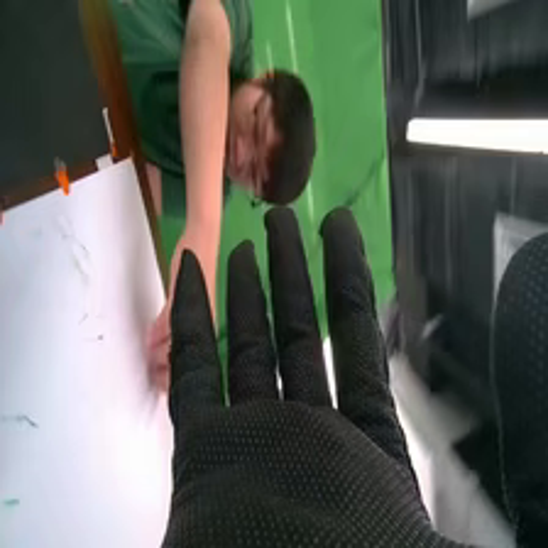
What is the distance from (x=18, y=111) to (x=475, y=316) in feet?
12.015

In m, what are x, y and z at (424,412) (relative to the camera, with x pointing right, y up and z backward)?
(1.900, -1.017, -3.536)

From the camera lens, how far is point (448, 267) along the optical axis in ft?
10.346

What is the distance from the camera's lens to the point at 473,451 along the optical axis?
3005mm

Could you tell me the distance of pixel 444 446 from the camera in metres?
3.149

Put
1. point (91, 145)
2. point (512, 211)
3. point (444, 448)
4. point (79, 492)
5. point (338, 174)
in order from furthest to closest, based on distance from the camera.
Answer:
1. point (444, 448)
2. point (512, 211)
3. point (338, 174)
4. point (91, 145)
5. point (79, 492)

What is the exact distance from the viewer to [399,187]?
380.1cm

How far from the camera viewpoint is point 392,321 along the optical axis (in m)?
4.106

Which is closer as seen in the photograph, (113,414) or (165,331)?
(113,414)

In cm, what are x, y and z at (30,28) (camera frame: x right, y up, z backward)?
(-21.6, 12.0, -24.1)

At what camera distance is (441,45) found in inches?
109.16

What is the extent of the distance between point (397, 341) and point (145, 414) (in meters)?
4.331

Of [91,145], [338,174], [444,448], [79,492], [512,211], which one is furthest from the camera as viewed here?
[444,448]

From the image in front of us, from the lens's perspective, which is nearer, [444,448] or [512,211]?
[512,211]

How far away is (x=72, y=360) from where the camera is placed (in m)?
0.223

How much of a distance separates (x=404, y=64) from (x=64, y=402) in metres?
3.814

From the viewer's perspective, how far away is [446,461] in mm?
3038

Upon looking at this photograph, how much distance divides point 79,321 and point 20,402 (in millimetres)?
73

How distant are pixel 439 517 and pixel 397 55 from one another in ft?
10.349

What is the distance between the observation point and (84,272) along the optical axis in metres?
0.261

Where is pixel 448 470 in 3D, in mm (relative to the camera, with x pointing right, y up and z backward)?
(1890, -1231, -3009)

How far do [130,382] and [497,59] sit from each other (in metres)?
2.964

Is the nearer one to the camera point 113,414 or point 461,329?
point 113,414
